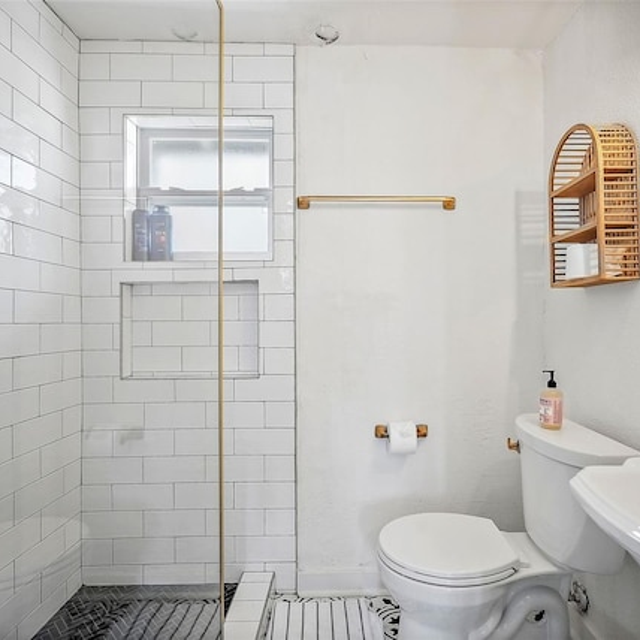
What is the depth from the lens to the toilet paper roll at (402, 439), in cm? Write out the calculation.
Opposite edges: (402, 421), (402, 454)
Real size parallel to the image plane ≈ 12.8 cm
Apparent size = 454 − 421 = 33 px
Focal length ≈ 480 px
Depth = focal length × real size / apparent size = 480 × 12.8 / 33 = 186.2 cm
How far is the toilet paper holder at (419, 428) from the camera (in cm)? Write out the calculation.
Opposite edges: (374, 431), (428, 431)
Real size parallel to the image plane ≈ 21.4 cm
Apparent size = 428 − 374 = 54 px
Depth = focal length × real size / apparent size = 480 × 21.4 / 54 = 190.2 cm
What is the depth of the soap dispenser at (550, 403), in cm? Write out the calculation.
Opposite edges: (552, 370), (550, 430)
Real size parallel to the image plane ≈ 18.5 cm
Apparent size = √((552 − 550)² + (430 − 370)²) = 60 px
Depth = focal length × real size / apparent size = 480 × 18.5 / 60 = 148.0 cm
